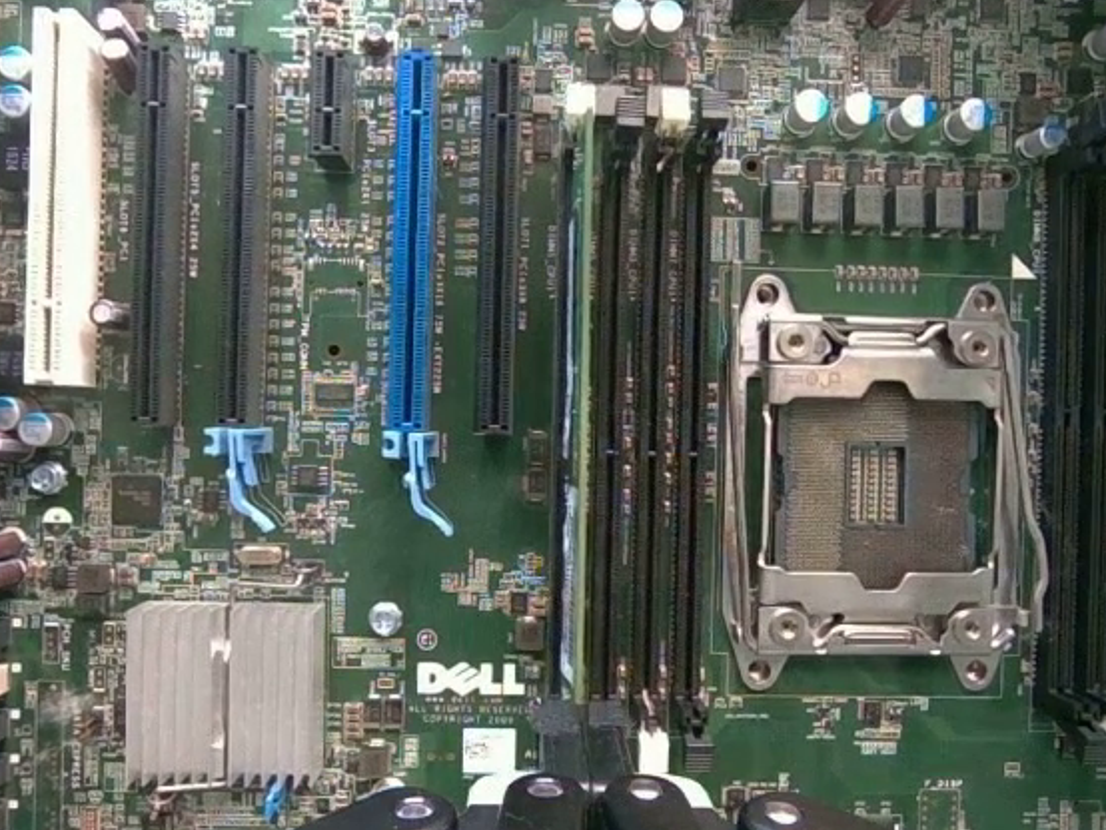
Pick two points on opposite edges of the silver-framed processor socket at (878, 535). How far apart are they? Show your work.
True size ≈ 8.3 cm
Opposite edges: (877, 654), (880, 317)
Size in the image = √((880 - 877)² + (654 - 317)²) = 337 px
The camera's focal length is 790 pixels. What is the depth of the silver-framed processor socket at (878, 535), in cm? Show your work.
Depth = focal length × true size / size in the image = 790 × 8.3 / 337 = 19.5 cm
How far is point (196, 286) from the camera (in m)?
0.192
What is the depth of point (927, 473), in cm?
19.6
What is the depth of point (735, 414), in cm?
19.4
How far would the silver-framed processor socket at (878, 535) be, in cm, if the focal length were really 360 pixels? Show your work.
Depth = focal length × true size / size in the image = 360 × 8.3 / 337 = 8.9 cm
